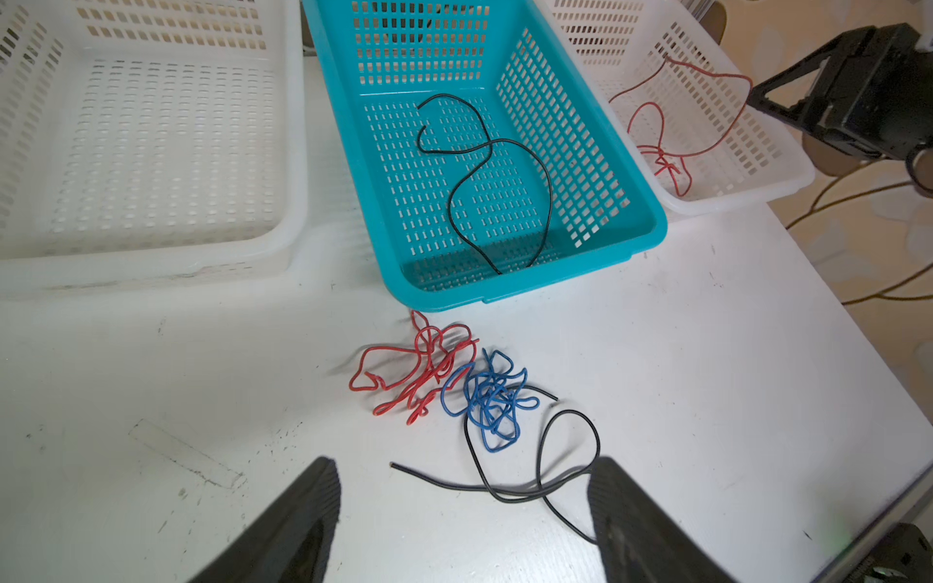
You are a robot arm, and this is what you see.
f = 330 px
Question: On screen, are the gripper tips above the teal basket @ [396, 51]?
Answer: no

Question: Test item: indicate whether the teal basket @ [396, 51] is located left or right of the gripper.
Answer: left

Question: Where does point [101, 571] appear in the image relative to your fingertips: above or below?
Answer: below

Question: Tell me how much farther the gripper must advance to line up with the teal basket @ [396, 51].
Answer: 41.0 cm

